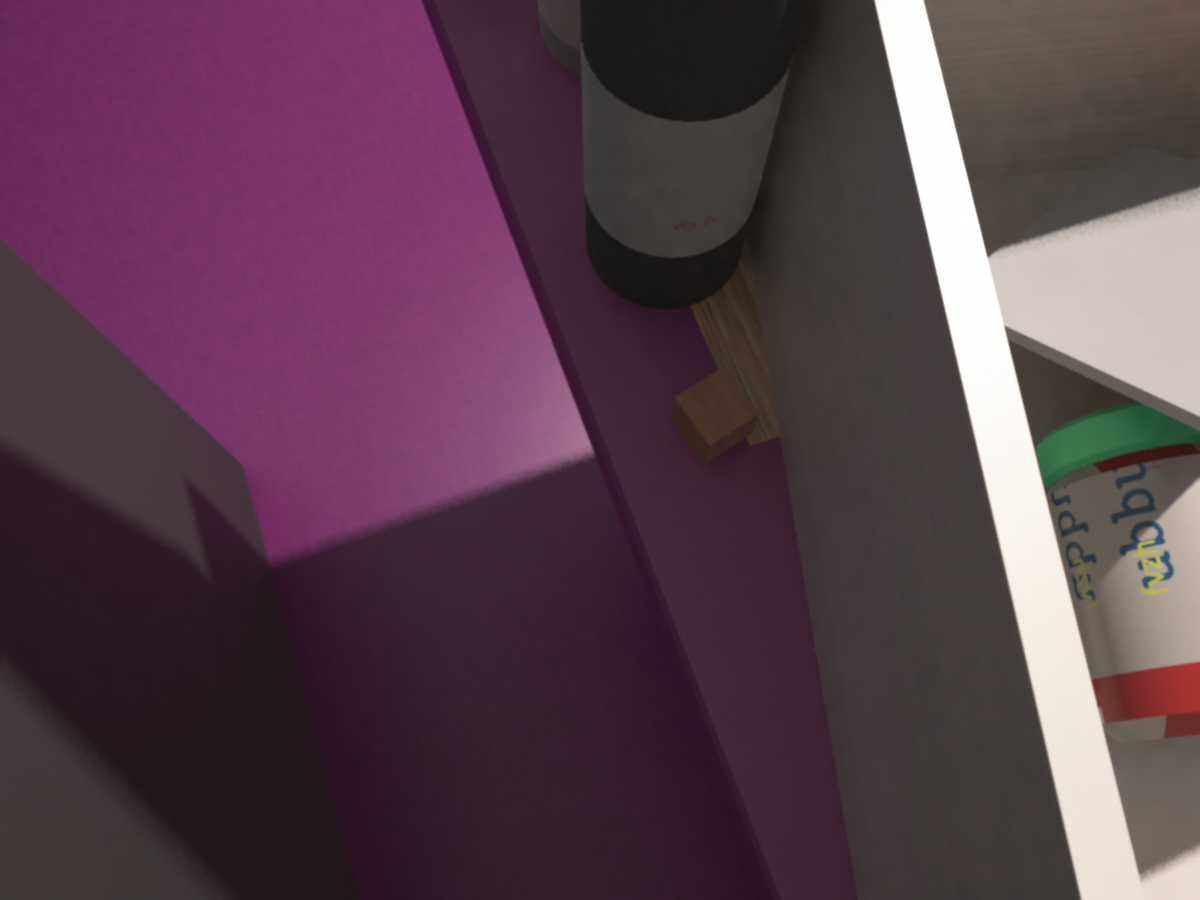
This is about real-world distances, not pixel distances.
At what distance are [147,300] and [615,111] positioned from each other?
1071 mm

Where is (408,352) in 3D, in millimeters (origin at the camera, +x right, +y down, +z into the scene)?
(-218, -111, 1202)

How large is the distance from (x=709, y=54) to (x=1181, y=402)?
153mm

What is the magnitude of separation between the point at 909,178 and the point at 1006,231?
0.669 ft

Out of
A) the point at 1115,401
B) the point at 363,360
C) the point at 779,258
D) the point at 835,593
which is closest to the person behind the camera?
the point at 835,593

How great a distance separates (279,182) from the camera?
127.2 cm

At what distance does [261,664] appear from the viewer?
3.151 ft

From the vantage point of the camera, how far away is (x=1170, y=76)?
0.358 metres

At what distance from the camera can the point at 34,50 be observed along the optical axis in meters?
1.332

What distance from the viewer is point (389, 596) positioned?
3.656 ft

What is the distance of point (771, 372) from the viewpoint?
0.383 meters

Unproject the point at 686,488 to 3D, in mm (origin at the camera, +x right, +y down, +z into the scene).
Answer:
(31, 14, 373)

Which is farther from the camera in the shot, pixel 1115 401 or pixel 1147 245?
pixel 1115 401

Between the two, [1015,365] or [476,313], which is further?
[476,313]

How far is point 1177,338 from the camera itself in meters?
0.293

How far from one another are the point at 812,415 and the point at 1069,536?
87 millimetres

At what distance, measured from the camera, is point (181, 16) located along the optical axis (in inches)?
53.07

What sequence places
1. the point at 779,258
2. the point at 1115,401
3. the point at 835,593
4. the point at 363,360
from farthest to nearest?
1. the point at 363,360
2. the point at 1115,401
3. the point at 779,258
4. the point at 835,593

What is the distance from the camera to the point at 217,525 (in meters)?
0.974

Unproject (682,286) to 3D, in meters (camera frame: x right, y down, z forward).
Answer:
(0.030, -0.058, 0.378)

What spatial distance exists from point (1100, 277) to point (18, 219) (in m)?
1.279

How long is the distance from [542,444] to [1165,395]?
91.2cm

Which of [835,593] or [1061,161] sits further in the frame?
[1061,161]
